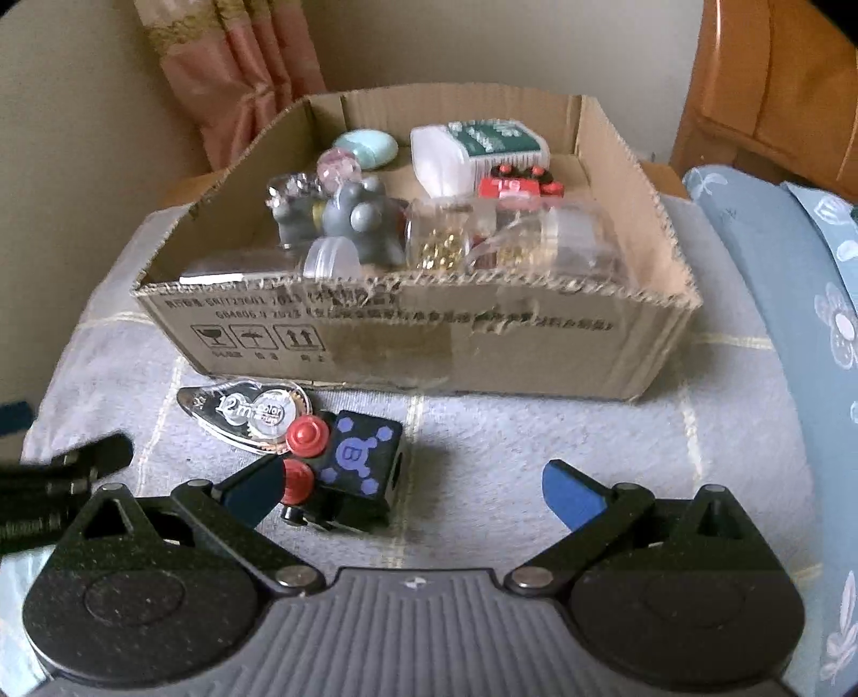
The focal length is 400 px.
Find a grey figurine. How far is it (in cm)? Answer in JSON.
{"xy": [359, 214], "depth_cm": 19.9}
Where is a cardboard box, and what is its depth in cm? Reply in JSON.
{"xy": [409, 330], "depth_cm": 15.7}
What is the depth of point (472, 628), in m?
0.05
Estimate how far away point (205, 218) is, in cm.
20.2
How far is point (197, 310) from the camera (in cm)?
16.0
